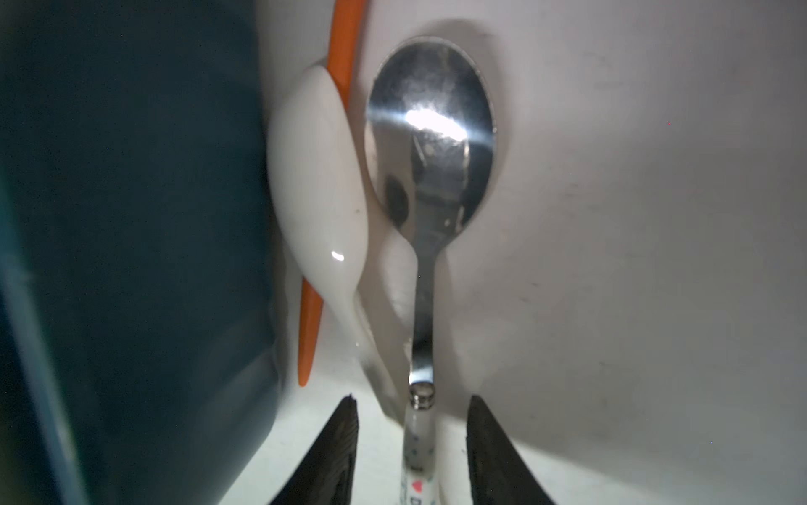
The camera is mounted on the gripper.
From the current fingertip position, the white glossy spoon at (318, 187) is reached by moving 0.023 metres left, 0.068 metres up and 0.012 metres forward.
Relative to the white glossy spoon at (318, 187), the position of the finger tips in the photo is lower.
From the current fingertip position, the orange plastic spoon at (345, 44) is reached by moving 0.016 metres left, 0.100 metres up and 0.027 metres forward.
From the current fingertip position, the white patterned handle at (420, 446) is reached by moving 0.005 metres right, 0.005 metres down and 0.007 metres back.
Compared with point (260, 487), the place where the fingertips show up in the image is higher.
